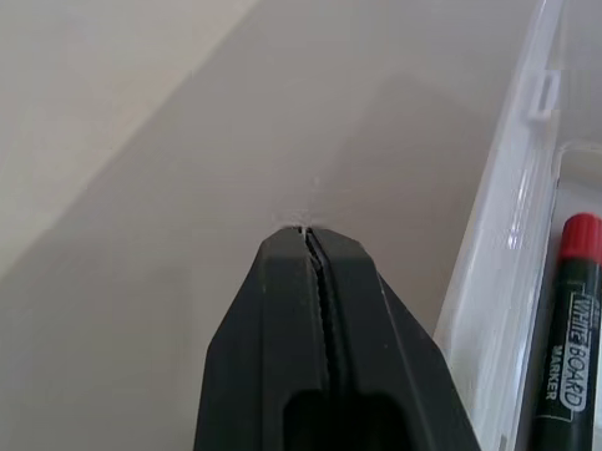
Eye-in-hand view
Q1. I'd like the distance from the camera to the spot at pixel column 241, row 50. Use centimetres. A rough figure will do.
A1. 31

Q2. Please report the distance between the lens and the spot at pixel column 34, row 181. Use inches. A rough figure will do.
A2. 10

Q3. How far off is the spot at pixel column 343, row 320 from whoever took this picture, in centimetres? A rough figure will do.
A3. 6

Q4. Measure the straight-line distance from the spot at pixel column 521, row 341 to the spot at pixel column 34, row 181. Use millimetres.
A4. 234

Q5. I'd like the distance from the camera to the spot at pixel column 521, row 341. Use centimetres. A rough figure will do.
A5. 18

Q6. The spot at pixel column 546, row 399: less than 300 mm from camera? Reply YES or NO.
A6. YES

